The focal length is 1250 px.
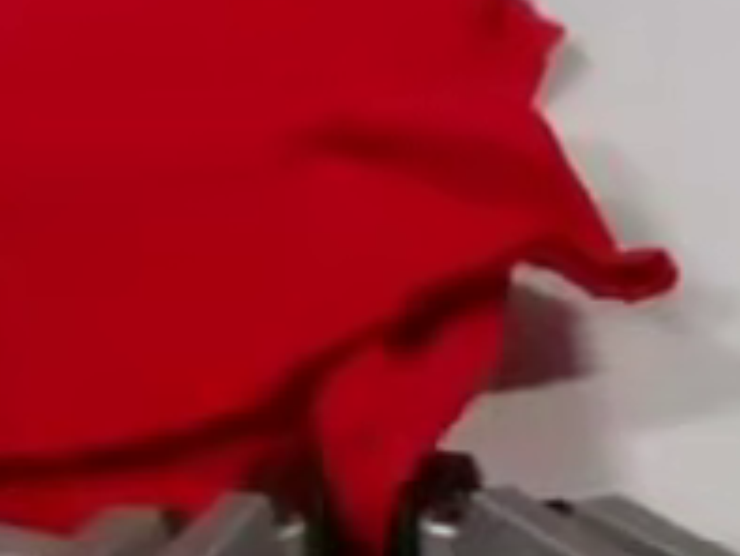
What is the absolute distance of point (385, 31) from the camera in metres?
0.370

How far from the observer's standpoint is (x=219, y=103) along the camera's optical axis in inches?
13.49

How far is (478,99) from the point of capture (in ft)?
1.080

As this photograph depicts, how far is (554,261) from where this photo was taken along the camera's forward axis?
0.905ft

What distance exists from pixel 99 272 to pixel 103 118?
0.069 meters

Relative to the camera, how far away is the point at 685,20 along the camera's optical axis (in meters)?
0.390

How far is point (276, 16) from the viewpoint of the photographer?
38.0 centimetres

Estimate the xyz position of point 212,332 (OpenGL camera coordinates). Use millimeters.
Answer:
(-33, -12, -266)

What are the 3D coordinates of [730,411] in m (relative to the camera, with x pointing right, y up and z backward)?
(0.076, -0.028, -0.262)

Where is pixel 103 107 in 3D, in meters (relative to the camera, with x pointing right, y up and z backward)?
(-0.073, 0.047, -0.344)

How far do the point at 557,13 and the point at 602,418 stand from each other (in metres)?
0.176

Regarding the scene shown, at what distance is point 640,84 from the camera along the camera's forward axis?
361 mm

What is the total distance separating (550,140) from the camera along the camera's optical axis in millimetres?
306

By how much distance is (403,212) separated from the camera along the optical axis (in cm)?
29.4

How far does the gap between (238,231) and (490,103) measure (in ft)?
0.254
